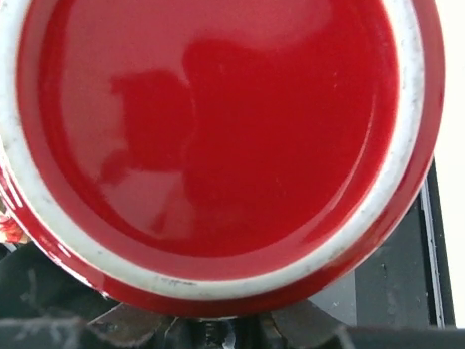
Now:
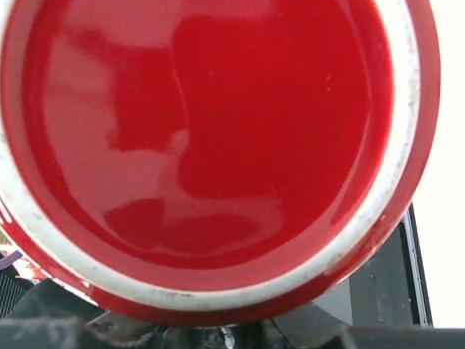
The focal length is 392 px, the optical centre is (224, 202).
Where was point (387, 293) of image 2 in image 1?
[399, 284]
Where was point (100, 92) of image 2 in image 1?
moved
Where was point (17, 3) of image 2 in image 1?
moved
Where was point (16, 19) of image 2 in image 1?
moved
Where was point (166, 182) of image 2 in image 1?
moved
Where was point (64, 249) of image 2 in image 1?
moved
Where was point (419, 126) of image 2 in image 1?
moved
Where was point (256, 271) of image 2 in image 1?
moved
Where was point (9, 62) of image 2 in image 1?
moved
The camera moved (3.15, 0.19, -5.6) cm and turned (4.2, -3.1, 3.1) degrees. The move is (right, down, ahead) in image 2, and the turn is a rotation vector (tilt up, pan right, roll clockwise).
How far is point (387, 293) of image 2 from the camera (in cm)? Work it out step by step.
Match in image 1: (399, 284)
Lens distortion: small
Without the rotation = (399, 284) rotated by (-4.2, 3.1, -3.1) degrees = (434, 306)
Disparity in x = 434 - 387 = 47 px
Pixels from centre = 434 - 224 = 210 px
Depth = (focal length × move right - pixels from centre × move ahead) / disparity = (392 × 3.15 - 210 × (-5.6)) / 47 = (1234.8 - (-1176)) / 47 = 2410.8 / 47 = 51.3 cm
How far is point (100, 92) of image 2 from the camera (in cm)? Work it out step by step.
Match in image 1: it moved, so can't triangulate
Estimated depth ≈ 7.5 cm
